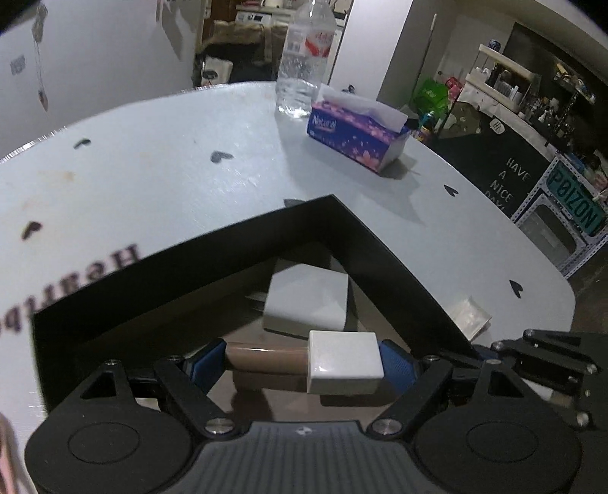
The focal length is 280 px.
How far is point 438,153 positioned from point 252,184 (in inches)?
58.45

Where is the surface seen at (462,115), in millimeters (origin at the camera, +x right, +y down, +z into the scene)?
(837, -852, 1148)

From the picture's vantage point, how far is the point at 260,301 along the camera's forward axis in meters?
0.183

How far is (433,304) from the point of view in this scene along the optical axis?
0.146m

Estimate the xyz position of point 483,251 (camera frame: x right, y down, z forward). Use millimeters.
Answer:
(223, -32, 300)

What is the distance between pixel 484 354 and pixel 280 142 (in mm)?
326

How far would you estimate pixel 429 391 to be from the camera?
75 mm

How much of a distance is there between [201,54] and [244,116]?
73.6 cm

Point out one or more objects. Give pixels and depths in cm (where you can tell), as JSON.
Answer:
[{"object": "brown tube", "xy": [266, 358], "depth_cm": 13.0}, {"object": "pale desk", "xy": [159, 167], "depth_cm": 26.7}, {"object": "small clear wrapper", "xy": [469, 315]}, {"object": "white block", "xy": [307, 300], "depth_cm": 17.3}, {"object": "open box", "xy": [213, 262], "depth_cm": 15.9}, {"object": "white cap", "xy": [343, 361], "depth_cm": 12.7}]

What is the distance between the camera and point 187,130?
32.1cm

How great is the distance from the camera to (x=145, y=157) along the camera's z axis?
273 mm

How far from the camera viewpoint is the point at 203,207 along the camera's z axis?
0.243 m

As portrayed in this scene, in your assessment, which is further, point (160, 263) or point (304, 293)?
point (304, 293)

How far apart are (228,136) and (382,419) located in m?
0.359

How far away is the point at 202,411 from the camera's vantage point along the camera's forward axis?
66mm

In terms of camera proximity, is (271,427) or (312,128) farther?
(312,128)

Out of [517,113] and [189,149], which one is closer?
[189,149]

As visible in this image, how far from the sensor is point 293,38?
0.300 meters
